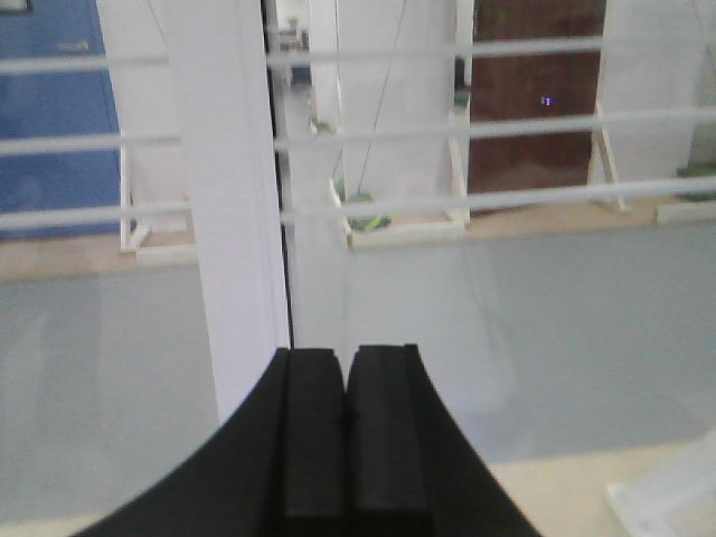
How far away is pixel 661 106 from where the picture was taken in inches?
20.91

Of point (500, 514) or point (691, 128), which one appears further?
point (691, 128)

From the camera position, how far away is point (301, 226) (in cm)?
53.6

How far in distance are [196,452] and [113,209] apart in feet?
1.657

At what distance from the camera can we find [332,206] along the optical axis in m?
0.535

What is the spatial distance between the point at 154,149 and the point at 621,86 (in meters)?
0.435

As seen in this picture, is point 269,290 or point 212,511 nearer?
point 212,511

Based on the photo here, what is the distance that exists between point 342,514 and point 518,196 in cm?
50.0

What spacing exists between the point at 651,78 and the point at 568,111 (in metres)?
0.082

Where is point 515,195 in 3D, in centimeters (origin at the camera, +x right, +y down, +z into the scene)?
(16.4, -4.7, 53.8)

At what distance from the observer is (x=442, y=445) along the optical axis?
0.281 feet

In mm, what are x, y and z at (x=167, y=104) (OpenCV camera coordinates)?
(-161, -124, 499)

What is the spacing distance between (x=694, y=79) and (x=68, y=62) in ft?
1.948

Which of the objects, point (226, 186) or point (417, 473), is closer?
point (417, 473)

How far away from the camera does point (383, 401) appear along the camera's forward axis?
0.094m

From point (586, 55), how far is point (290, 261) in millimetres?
392

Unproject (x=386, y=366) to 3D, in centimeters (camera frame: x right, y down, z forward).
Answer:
(0.7, 2.3, 10.3)

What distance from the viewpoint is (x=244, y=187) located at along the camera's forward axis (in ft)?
1.652

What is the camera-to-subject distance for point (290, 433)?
0.287 feet

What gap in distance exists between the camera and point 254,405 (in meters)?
0.094

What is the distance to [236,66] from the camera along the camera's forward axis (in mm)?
472
